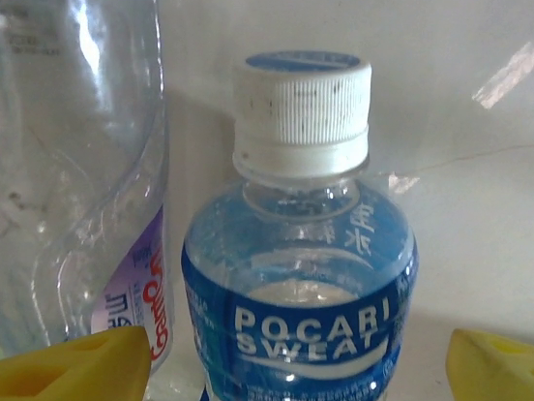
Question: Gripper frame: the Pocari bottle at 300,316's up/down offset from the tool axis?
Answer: Up: 1.8 cm

